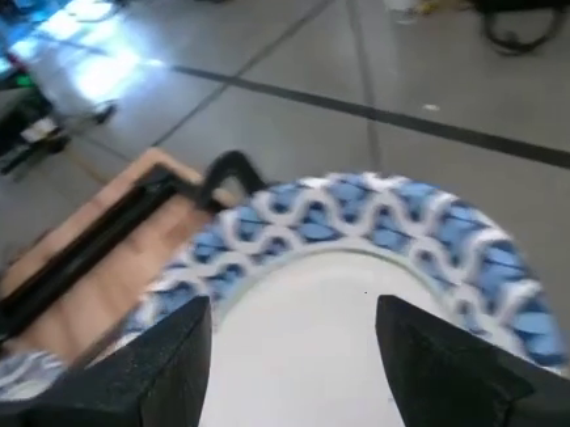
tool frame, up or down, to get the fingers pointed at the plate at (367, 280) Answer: down
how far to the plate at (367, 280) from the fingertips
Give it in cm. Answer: 11.3 centimeters
